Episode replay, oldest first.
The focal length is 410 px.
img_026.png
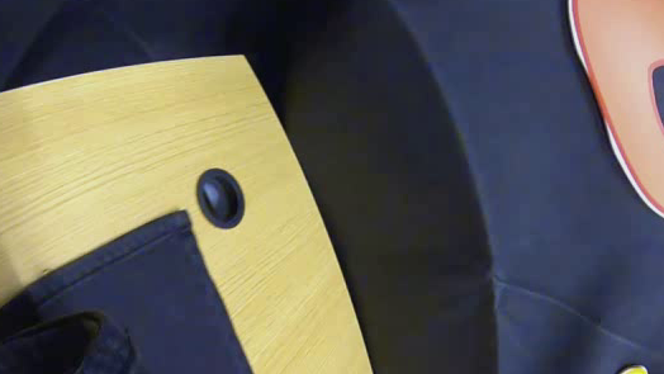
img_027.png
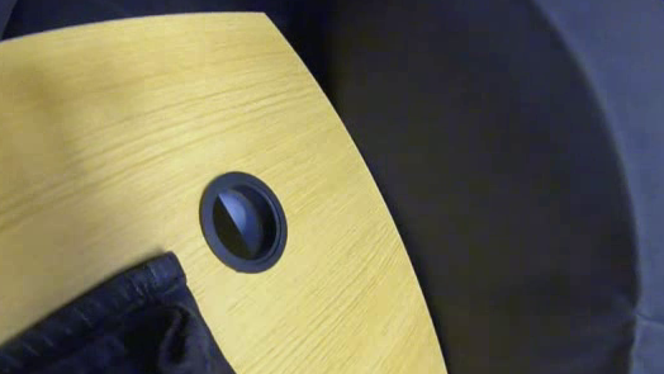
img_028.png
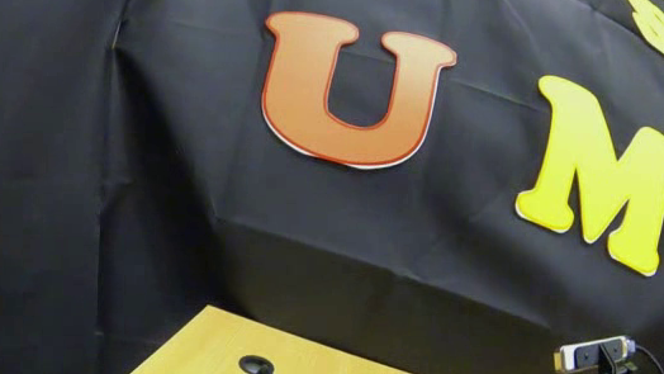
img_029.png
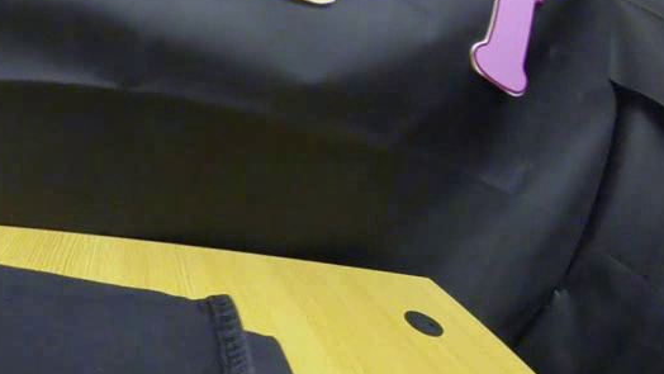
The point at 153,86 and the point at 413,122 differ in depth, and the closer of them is the point at 153,86.
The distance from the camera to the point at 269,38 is 34.6 centimeters.
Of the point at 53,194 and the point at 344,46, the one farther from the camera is the point at 344,46.
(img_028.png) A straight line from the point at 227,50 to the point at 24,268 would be 54.3 centimeters long.
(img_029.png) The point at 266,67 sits 35.5 centimeters from the camera.
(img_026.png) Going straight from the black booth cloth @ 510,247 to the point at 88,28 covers 59.2 centimeters.
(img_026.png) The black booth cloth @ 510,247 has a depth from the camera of 37.2 centimeters.
